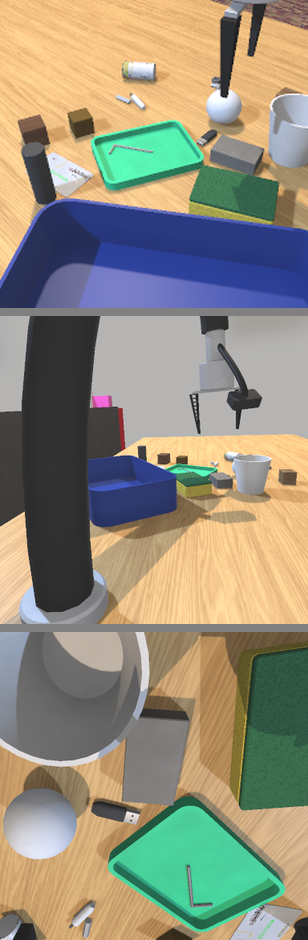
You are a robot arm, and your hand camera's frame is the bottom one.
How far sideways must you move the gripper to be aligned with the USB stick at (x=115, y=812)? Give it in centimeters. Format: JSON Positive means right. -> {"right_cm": -2.3}
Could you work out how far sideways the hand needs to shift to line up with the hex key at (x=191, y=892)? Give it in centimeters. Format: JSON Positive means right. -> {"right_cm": 5.5}
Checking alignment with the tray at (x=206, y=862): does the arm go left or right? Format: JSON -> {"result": "right"}
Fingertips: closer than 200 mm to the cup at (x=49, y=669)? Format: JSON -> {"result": true}
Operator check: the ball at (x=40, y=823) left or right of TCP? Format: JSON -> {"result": "left"}
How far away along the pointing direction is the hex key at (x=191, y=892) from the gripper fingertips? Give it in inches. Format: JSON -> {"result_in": 5.2}
